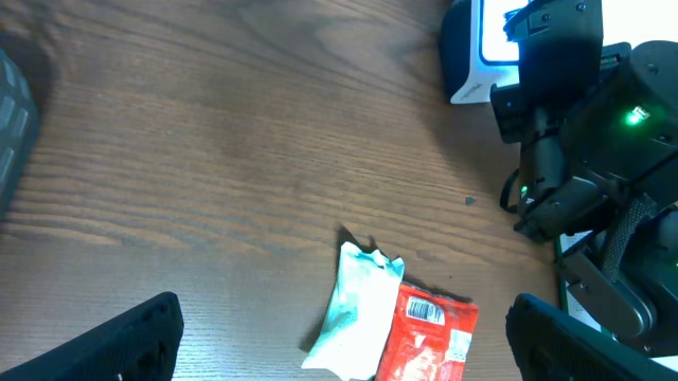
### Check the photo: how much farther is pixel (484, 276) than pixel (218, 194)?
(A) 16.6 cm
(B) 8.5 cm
B

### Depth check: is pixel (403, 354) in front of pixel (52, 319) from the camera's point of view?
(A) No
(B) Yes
A

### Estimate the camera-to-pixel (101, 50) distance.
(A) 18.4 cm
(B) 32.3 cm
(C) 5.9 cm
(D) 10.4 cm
B

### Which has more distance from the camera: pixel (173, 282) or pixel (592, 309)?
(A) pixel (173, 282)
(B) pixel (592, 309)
A

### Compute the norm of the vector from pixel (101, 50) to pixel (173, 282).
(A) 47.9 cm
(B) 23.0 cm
B

